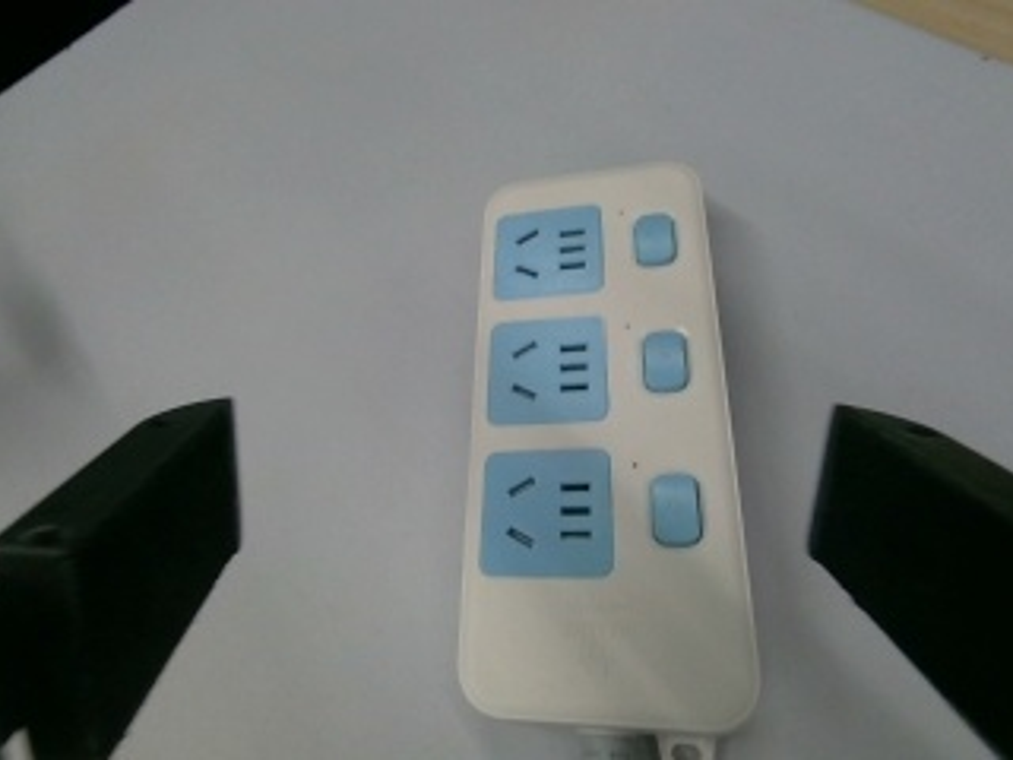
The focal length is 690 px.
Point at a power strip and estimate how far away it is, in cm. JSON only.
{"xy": [606, 615], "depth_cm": 16.5}
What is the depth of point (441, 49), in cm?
32.2
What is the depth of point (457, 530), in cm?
21.5
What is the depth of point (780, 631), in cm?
17.9
